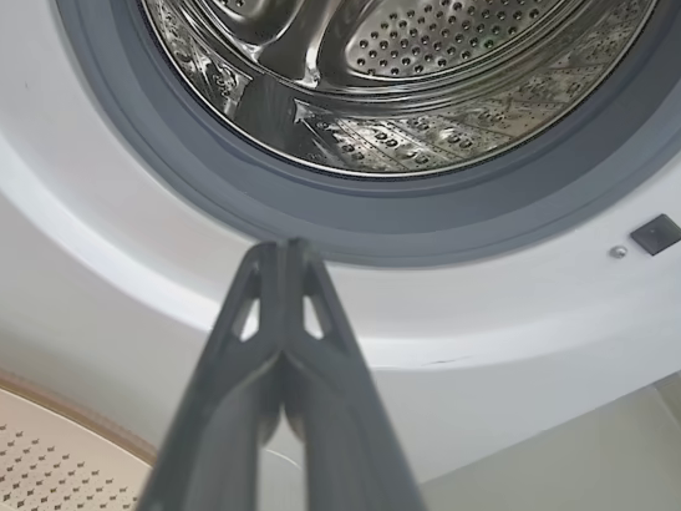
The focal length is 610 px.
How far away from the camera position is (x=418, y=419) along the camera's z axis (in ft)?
1.56

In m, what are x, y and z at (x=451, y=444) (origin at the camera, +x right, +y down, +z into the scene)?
(0.088, 0.149, 0.499)

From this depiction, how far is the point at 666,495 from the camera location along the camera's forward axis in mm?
1238

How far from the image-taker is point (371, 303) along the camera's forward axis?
0.43m

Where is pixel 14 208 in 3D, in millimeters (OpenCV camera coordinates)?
(-203, -29, 365)

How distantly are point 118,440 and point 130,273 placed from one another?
0.413 feet

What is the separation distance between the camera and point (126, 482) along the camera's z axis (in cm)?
45.7

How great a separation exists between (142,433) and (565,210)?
15.41 inches

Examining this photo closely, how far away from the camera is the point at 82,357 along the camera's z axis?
1.514 feet

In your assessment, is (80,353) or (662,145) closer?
(662,145)

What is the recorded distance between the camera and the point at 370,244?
0.39 m

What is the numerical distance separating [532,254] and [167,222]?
23.2 cm

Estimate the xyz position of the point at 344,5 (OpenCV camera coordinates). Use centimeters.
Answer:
(0.5, -30.5, 73.1)

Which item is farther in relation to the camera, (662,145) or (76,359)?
(76,359)

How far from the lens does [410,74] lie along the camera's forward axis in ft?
2.43

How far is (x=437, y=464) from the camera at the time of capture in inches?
20.60

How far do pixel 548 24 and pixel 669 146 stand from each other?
0.40 metres

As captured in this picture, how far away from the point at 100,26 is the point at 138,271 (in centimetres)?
16.9

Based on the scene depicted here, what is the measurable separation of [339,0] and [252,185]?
1.422 ft

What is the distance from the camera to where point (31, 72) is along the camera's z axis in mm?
324
